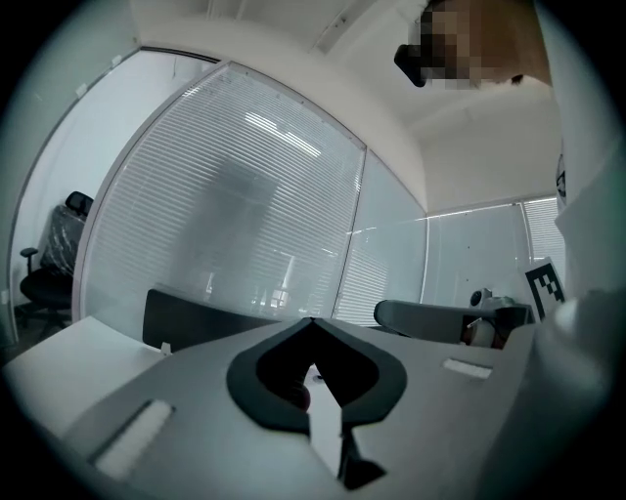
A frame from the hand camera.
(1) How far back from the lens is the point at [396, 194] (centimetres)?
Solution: 116.2 centimetres
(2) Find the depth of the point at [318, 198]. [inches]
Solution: 29.4 inches
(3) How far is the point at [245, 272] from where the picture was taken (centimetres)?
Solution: 55.7 centimetres
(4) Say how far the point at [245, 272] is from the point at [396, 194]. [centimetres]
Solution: 130.7 centimetres
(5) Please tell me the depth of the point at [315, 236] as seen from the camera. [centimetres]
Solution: 72.8 centimetres
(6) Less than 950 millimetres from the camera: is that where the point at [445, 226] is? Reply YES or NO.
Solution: NO
